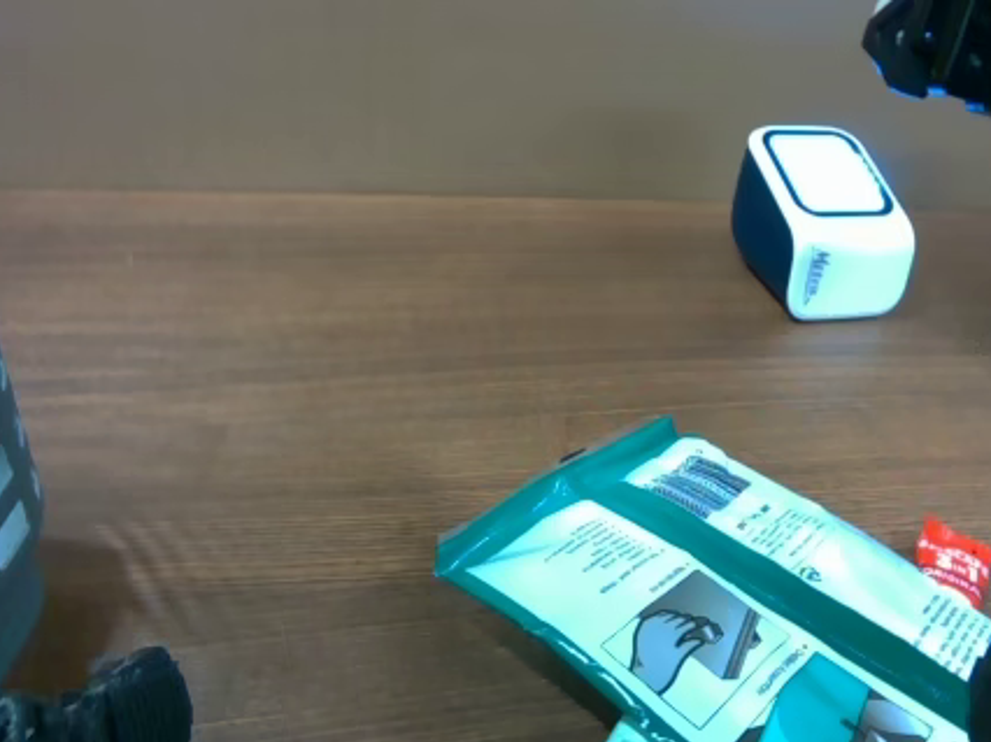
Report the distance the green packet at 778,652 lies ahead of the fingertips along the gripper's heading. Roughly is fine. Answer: approximately 11 centimeters
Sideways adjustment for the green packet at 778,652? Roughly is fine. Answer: right by 6 centimeters
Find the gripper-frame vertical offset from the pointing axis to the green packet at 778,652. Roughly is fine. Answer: down by 10 centimeters
